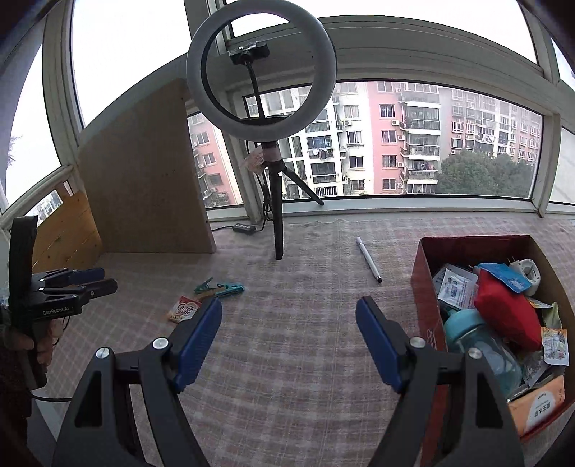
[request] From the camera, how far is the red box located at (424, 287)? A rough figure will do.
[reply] 24 cm
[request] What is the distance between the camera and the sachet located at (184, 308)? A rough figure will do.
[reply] 37 cm
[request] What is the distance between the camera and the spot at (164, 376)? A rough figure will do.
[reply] 5 cm
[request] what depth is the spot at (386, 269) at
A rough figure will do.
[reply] 36 cm
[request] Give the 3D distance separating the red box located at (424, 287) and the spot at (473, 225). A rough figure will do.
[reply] 32 cm
